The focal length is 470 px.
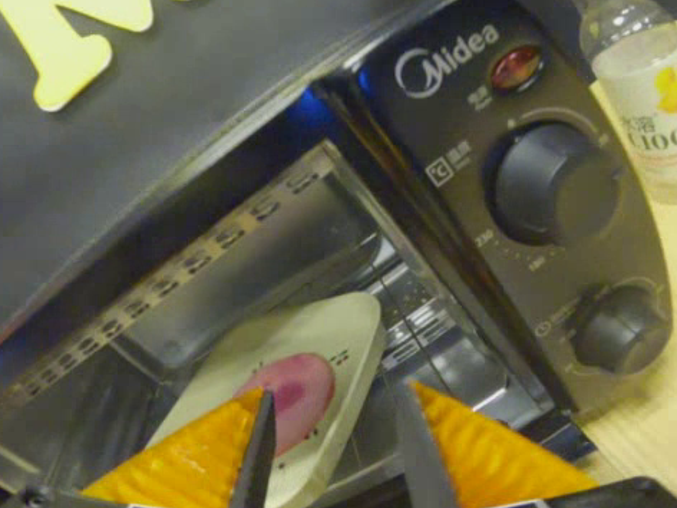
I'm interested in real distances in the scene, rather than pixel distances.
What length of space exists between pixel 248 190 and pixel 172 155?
0.435 meters

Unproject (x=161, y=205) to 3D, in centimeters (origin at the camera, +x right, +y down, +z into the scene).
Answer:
(-4.7, -1.4, 11.5)

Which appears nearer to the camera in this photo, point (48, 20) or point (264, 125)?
point (264, 125)

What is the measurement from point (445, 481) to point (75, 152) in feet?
1.818

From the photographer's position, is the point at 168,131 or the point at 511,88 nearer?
the point at 511,88

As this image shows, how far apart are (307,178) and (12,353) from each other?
12.5cm

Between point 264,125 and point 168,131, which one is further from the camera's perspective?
point 168,131

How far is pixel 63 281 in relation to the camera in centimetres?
12.4

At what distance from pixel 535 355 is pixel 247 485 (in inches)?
4.25

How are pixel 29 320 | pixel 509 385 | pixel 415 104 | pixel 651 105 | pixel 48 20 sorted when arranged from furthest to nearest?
pixel 48 20 → pixel 651 105 → pixel 509 385 → pixel 29 320 → pixel 415 104

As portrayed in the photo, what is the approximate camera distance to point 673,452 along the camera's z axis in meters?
0.143

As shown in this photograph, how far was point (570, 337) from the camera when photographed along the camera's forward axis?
5.80 inches

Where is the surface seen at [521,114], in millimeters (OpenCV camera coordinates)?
(49, -41, 111)

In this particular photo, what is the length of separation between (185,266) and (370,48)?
0.269 ft

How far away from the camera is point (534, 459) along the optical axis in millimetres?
94

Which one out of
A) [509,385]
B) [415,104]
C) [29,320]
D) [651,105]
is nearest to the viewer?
[415,104]

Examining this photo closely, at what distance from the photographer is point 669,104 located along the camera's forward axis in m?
0.203

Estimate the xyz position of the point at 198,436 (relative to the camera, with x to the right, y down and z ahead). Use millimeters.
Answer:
(-36, 56, 111)

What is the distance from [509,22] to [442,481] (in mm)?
127

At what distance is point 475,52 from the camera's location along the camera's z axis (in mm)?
102

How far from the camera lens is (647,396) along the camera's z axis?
0.175m

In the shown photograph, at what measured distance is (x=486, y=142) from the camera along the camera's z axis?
0.368 ft

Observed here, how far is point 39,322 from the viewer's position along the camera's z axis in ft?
0.416
